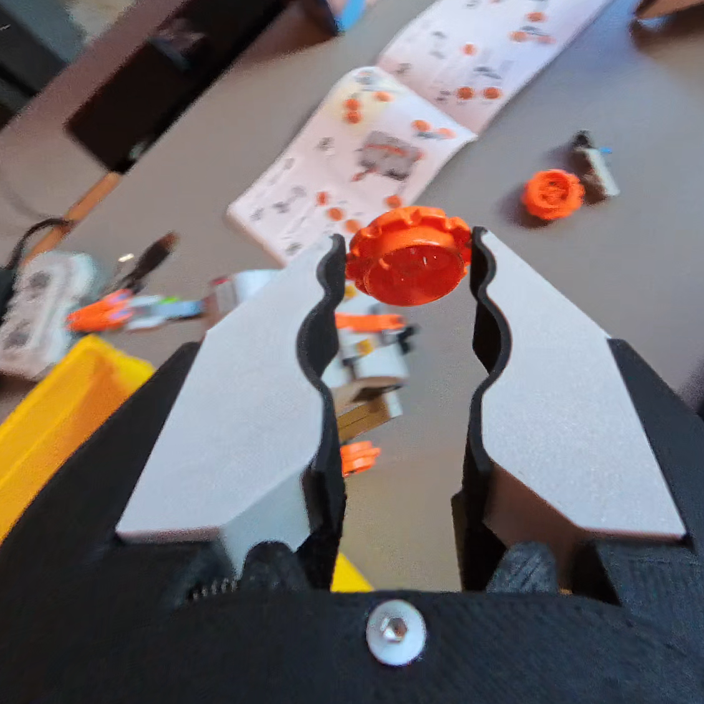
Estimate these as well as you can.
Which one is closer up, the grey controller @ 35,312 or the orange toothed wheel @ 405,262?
orange toothed wheel
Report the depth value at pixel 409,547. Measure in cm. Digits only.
34.4
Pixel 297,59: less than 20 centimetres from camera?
no
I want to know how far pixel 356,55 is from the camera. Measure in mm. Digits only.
434
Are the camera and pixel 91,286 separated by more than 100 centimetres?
no
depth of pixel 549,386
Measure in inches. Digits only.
3.2
